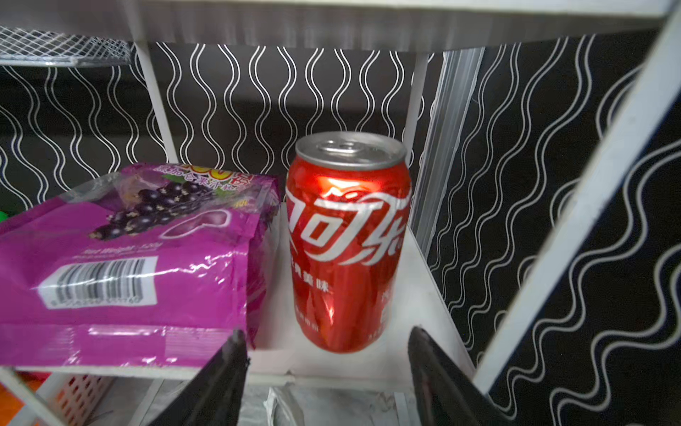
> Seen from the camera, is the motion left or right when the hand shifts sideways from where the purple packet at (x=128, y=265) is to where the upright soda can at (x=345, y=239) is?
right
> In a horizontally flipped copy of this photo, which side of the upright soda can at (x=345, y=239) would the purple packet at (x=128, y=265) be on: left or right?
right
